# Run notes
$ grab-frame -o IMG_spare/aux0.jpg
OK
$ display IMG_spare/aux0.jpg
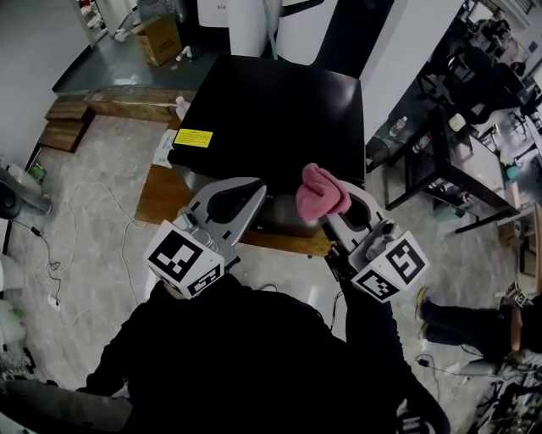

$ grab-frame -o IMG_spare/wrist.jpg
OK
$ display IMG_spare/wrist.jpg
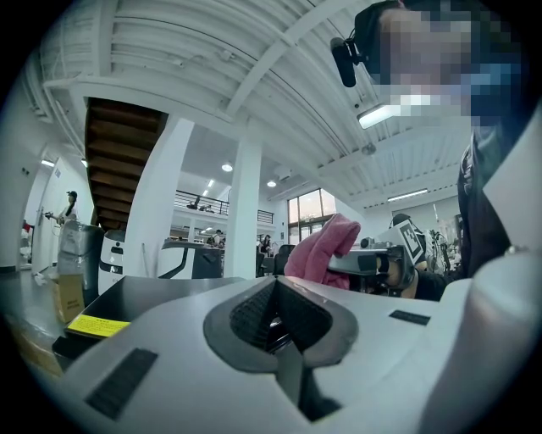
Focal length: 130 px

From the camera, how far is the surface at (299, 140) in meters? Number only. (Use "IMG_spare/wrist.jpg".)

1.82

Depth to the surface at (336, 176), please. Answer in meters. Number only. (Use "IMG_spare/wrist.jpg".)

2.72

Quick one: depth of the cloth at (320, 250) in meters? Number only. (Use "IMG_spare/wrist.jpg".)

0.15

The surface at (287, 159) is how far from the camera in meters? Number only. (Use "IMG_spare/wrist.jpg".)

1.90

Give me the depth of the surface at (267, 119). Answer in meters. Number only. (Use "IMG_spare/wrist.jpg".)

1.47

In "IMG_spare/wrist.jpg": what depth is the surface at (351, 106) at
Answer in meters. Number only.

1.14

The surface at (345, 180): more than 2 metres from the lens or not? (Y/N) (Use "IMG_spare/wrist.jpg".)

Y.

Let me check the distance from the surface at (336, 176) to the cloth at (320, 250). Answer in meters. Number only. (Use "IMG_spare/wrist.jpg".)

3.05

